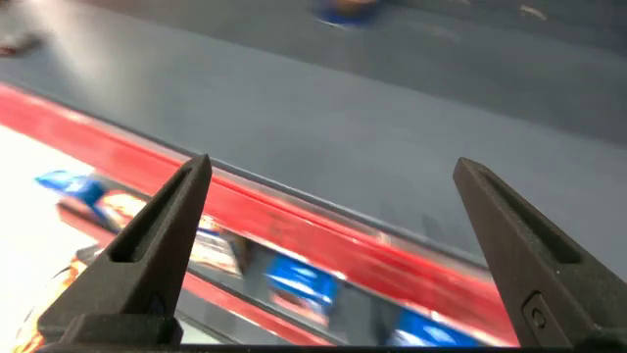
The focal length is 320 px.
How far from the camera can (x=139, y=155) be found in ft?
0.812

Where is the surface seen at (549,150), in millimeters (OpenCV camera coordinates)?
(182, -19, 243)

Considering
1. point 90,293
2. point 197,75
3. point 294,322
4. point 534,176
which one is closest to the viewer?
point 90,293

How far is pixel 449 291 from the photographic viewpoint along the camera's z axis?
0.633ft

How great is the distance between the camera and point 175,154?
229 millimetres

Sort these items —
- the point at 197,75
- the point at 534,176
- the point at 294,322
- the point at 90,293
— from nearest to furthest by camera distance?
the point at 90,293, the point at 534,176, the point at 197,75, the point at 294,322

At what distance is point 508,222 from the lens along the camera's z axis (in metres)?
0.091

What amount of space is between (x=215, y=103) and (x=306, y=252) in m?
0.142

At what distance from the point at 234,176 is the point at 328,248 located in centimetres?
8.0

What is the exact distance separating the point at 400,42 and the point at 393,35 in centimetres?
1.3

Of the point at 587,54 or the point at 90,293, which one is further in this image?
the point at 587,54

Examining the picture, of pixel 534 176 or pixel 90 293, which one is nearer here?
pixel 90 293

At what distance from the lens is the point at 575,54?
0.313 m

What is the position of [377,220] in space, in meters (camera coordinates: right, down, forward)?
(0.043, 0.029, 0.209)

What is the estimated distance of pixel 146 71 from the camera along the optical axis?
28.7 cm

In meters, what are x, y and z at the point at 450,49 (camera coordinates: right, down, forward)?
(0.137, -0.125, 0.315)

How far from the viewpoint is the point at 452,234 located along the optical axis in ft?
0.666

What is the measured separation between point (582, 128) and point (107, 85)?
0.395 m

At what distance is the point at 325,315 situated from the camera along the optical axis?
1.611 feet

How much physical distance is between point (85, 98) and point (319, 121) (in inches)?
7.63

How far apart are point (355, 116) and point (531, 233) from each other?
0.618 feet

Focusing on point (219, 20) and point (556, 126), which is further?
point (219, 20)

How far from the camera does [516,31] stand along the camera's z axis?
0.335 m
